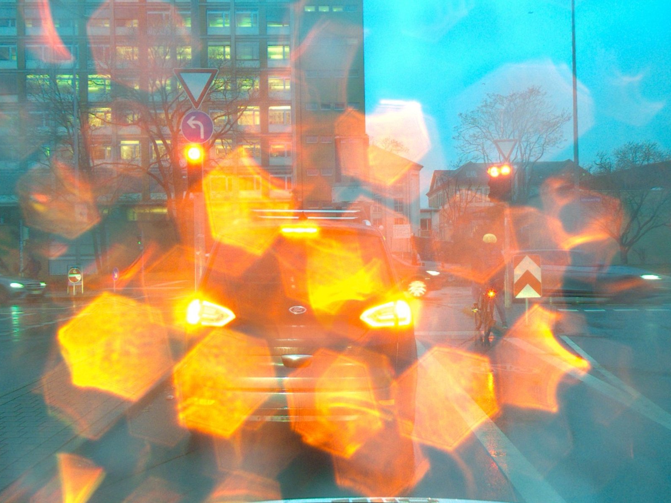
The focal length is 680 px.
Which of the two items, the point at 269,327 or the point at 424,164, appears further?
the point at 424,164

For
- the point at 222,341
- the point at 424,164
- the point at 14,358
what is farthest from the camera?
the point at 14,358

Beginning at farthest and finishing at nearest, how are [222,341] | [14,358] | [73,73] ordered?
[14,358] > [73,73] > [222,341]

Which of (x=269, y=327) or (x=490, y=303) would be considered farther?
(x=490, y=303)

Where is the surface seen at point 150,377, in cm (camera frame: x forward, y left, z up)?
(749, 203, -132)

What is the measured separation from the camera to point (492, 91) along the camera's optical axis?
1530 centimetres

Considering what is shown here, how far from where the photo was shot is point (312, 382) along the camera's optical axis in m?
4.65

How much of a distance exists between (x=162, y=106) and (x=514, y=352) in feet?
25.4

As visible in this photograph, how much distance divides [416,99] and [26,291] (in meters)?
17.7

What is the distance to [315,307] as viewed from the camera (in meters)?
4.72

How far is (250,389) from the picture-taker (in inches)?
183

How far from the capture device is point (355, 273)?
15.6 ft

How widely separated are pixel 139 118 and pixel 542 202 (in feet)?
29.1

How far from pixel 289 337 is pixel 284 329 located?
0.07 meters

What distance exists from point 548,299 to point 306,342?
8667 mm

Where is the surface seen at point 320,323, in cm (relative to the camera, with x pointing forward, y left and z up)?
(472, 10, -48)

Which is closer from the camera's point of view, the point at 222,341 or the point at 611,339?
the point at 222,341

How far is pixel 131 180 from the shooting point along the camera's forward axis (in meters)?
12.4

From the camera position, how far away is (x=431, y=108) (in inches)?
614

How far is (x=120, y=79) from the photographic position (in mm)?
12127

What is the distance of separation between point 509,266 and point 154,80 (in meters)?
7.27

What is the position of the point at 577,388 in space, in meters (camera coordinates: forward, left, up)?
(11.97, -4.31, -2.33)

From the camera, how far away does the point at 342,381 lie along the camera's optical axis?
4658mm
